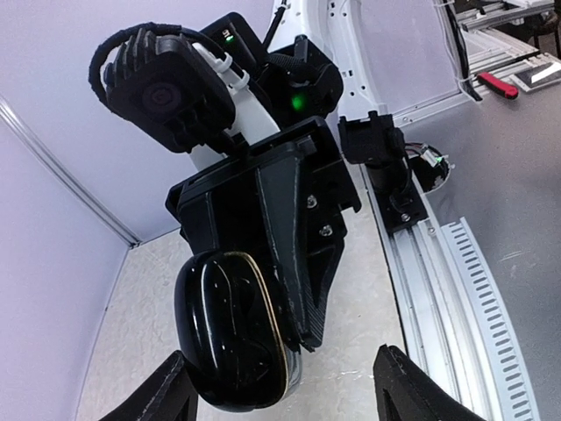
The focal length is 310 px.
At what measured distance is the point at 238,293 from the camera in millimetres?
100

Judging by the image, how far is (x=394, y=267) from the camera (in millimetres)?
410

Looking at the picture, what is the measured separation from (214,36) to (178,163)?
598 millimetres

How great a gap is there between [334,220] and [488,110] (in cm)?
55.1

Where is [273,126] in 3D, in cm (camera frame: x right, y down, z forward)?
(-0.4, -4.5, 16.1)

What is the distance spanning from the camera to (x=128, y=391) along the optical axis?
1.573ft

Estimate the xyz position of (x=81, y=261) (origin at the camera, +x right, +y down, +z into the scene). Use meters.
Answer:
(-0.552, 0.140, 0.728)

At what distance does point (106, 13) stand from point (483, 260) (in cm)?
79.4

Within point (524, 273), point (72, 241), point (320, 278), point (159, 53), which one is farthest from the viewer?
point (72, 241)

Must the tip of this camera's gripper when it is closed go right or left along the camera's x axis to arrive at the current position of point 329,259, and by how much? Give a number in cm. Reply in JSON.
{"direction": "right", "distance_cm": 2.3}

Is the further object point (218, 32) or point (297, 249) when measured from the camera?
point (218, 32)

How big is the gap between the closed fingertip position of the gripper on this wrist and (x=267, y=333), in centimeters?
1.2

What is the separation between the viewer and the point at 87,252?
2.478ft

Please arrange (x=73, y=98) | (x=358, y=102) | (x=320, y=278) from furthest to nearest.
(x=73, y=98) > (x=358, y=102) > (x=320, y=278)

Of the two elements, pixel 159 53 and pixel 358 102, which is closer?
pixel 159 53

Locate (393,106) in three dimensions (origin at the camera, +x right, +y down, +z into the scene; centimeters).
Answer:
(24.6, -23.1, 62.9)

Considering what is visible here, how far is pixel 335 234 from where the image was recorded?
0.157 m

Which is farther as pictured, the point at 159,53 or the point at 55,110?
the point at 55,110

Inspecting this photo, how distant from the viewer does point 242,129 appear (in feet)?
0.520

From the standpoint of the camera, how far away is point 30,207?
0.621 metres

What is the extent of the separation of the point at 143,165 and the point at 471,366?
0.793 metres

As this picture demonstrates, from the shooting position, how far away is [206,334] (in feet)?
0.286

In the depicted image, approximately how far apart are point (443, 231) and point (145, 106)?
41.3 centimetres

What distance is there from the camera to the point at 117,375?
0.523 metres

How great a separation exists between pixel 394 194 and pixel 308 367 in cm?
28.8

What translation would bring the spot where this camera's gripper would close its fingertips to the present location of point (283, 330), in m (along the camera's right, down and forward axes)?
(-0.001, -0.010, 0.007)

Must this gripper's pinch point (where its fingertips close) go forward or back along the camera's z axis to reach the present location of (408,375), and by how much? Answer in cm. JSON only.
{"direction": "back", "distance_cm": 2.3}
